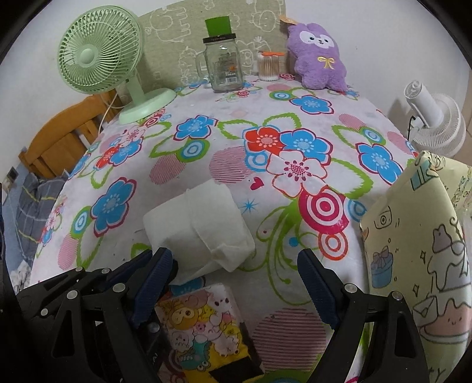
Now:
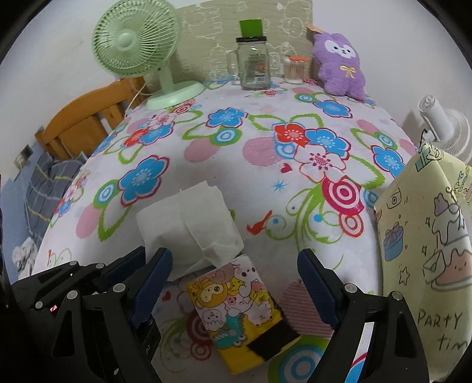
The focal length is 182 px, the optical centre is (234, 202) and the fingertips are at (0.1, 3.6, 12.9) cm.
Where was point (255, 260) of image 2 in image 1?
[229, 290]
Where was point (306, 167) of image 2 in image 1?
[280, 179]
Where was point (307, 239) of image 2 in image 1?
[281, 268]
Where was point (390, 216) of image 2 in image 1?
[378, 237]
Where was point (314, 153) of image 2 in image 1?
[290, 160]
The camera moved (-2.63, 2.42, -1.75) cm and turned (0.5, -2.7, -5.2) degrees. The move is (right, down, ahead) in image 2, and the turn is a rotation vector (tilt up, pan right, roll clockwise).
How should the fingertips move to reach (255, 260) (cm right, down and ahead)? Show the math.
Match in image 1: (229, 290)
Lens distortion: too large to triangulate
Depth ≈ 14.6 cm
Right of the camera ≈ 1.7 cm
Down from the camera ≈ 4.9 cm
From the fingertips = (right, down, depth) - fingertips = (1.7, 4.9, 14.6) - (0.1, 3.6, 12.9) = (1.6, 1.3, 1.7) cm
Between the fingers? maybe
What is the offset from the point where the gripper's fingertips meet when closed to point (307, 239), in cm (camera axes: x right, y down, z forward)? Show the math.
Match in image 1: (281, 268)
Lens distortion: small
Corrected for the turn = (281, 268) rotated by (-0.5, 2.7, 5.2) degrees = (284, 275)
Shift in y = 275 - 239 = 36 px
Pixels from centre = 275 - 202 = 73 px
Depth = (focal length × move down - pixels from centre × move ahead) / shift = (182 × 2.42 - 73 × (-1.75)) / 36 = (440.44 - (-127.75)) / 36 = 568.19 / 36 = 15.8 cm
Right of the camera ≈ 6.8 cm
Down from the camera ≈ 3.5 cm
From the fingertips = (right, down, depth) - fingertips = (6.8, 3.5, 15.8) - (0.1, 3.6, 12.9) = (6.7, -0.1, 2.9) cm
Between the fingers? no
